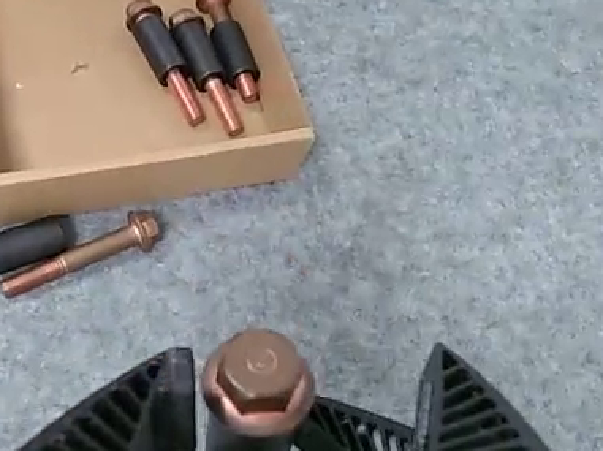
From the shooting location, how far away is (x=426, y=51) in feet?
1.499

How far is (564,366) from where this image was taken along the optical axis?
1.197 feet

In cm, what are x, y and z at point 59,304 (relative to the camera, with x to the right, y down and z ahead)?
(-11.5, 3.7, 33.1)

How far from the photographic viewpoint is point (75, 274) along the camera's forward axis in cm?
34.0

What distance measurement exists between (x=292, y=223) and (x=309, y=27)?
5.56 inches

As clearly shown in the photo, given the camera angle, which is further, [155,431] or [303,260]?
[303,260]

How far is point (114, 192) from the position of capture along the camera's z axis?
0.338 meters

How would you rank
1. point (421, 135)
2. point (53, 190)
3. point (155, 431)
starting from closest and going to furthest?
point (155, 431) → point (53, 190) → point (421, 135)

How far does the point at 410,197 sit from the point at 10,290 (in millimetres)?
214

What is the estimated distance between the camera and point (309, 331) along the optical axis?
1.146 ft

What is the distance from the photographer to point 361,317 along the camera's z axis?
0.358 metres

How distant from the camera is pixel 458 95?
0.443 m

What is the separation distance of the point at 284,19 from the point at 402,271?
0.588 feet

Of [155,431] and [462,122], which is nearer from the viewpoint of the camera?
[155,431]

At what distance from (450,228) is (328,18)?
15.8cm

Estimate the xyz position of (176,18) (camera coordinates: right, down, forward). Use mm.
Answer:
(-69, -114, 394)

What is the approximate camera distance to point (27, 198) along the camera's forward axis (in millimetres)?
319

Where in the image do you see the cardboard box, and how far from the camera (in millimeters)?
[151,173], 335 millimeters
